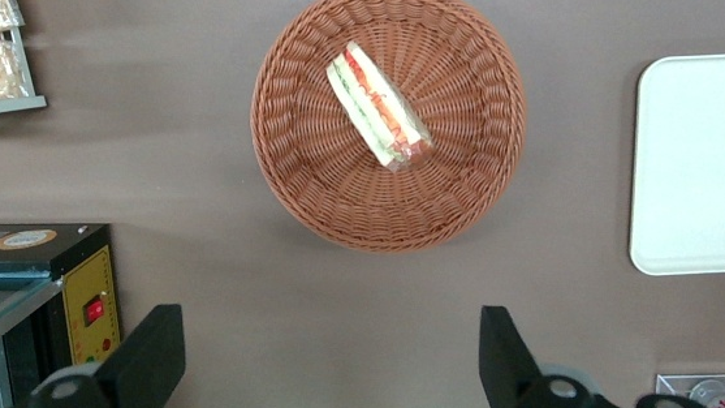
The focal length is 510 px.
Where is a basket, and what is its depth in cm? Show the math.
Location: (306, 172)
Edge pixels: (250, 116), (525, 116)
Apparent span = 525 − 250 = 275 px
Actual span ≈ 29.3 cm
Distance = focal length × actual span ÷ apparent span = 510 × 29.3 ÷ 275 = 54.3 cm
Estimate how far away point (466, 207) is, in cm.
56.9
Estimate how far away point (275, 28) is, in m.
0.579
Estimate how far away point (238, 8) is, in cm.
57.5
